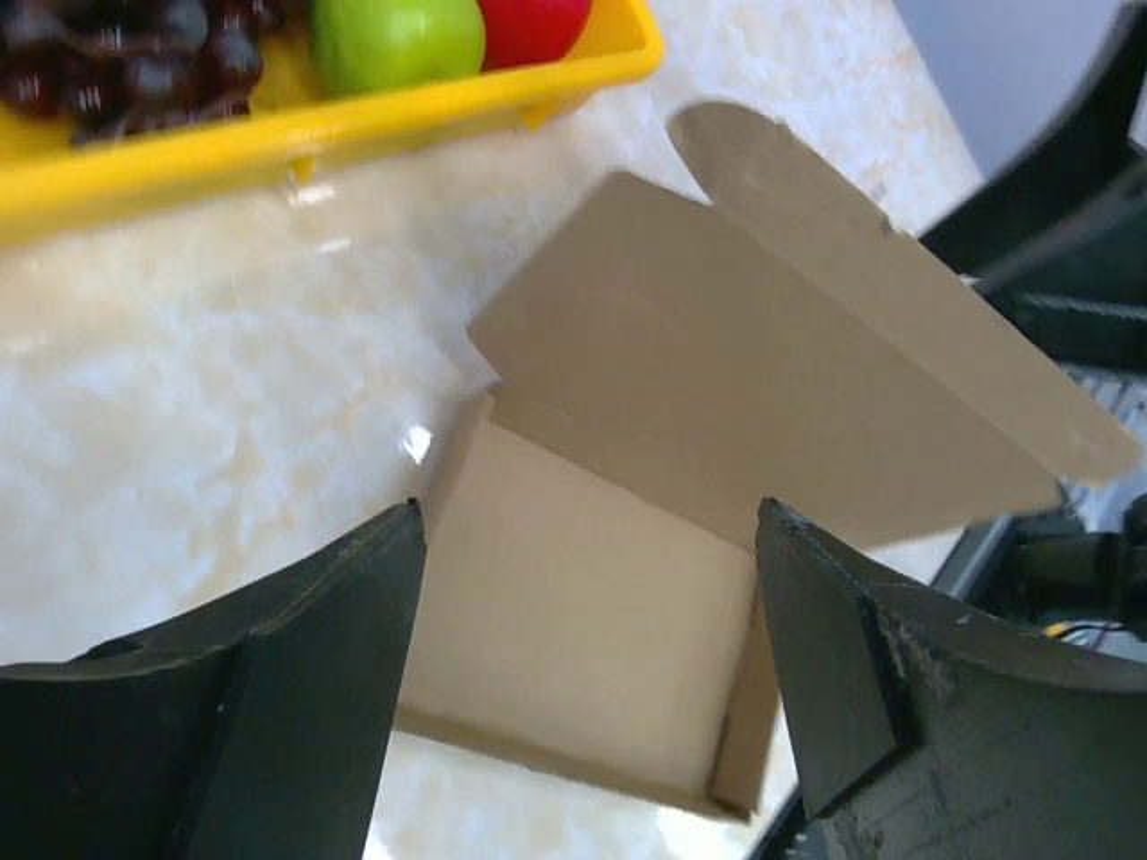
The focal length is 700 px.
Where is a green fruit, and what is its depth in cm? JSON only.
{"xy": [371, 45], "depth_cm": 27.2}
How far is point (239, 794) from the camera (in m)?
0.073
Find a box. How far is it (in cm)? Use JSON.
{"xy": [699, 359], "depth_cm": 25.0}
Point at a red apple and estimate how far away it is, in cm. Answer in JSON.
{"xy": [527, 31], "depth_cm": 32.0}
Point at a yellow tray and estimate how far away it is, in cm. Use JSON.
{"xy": [58, 187], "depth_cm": 20.4}
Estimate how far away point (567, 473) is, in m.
0.347
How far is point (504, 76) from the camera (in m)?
0.293
